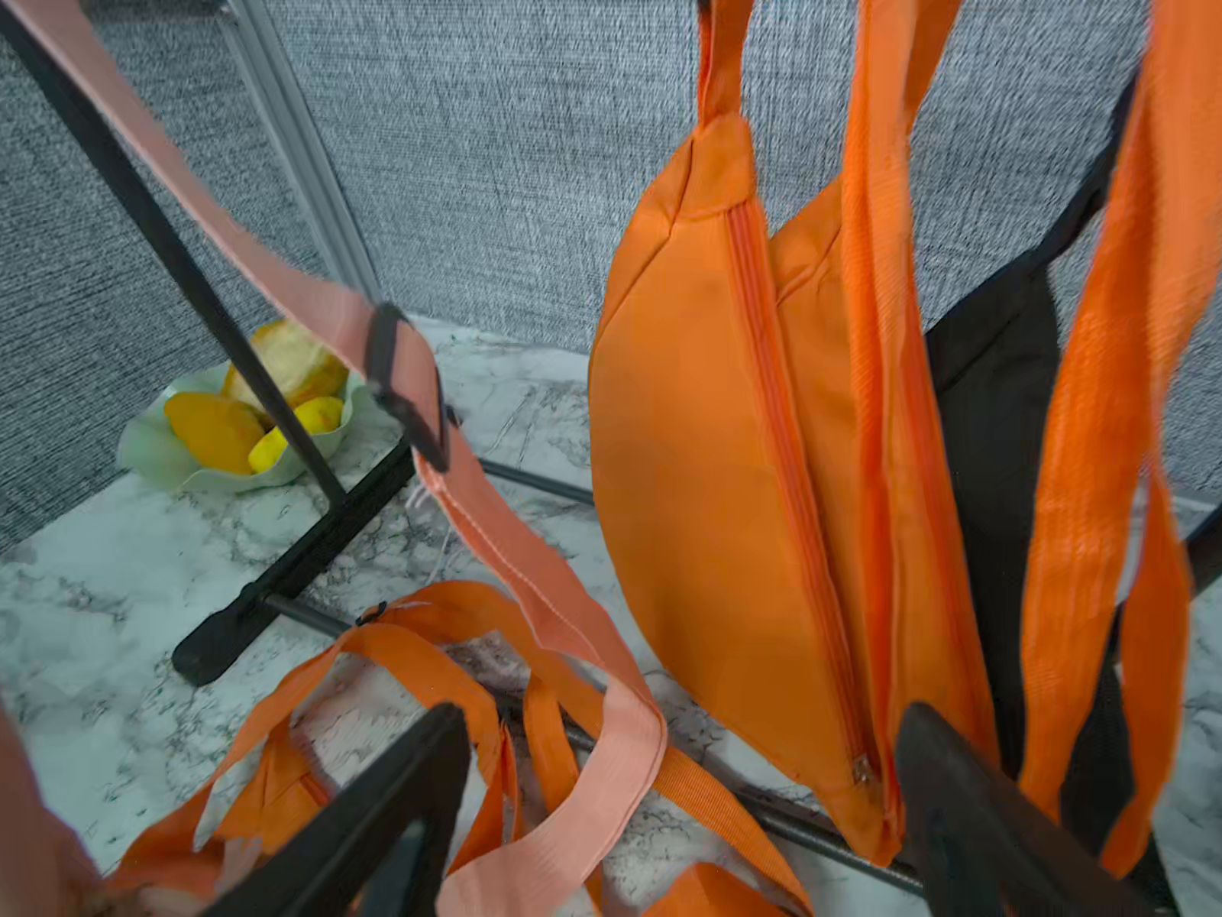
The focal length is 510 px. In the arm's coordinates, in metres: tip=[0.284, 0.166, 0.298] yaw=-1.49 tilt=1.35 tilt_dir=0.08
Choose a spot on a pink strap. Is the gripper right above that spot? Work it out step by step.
Pink strap: at (531, 873)
Spot straight below the gripper: below the picture
Offset right in the picture ≈ -0.090 m
Offset up in the picture ≈ 0.037 m
Picture right, in the arm's axes = (cos(yaw), sin(yaw)) = (cos(-1.49), sin(-1.49)) = (0.081, -0.997)
Picture up, in the arm's axes = (-sin(yaw), cos(yaw)) = (0.997, 0.081)
Move = offset right × picture right + offset up × picture up = -0.090 × (0.081, -0.997) + 0.037 × (0.997, 0.081) = (0.030, 0.093) m
New position = tip + move = (0.284, 0.166) + (0.030, 0.093) = (0.314, 0.259) m
Length of the move = √(0.030² + 0.093²) = 0.098 m
Lined up (within 0.02 m)? 0.098 ≥ 0.02, so no
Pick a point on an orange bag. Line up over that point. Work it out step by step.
Orange bag: at (776, 510)
Spot straight below the gripper: below the picture
Offset right in the picture ≈ 0.040 m
Offset up in the picture ≈ 0.133 m
Picture right, in the arm's axes = (cos(yaw), sin(yaw)) = (cos(-1.49), sin(-1.49)) = (0.081, -0.997)
Picture up, in the arm's axes = (-sin(yaw), cos(yaw)) = (0.997, 0.081)
Move = offset right × picture right + offset up × picture up = 0.040 × (0.081, -0.997) + 0.133 × (0.997, 0.081) = (0.136, -0.029) m
New position = tip + move = (0.284, 0.166) + (0.136, -0.029) = (0.420, 0.137) m
Length of the move = √(0.136² + (-0.029)²) = 0.139 m
Lined up already (within 0.02 m)? 0.139 ≥ 0.02, so no
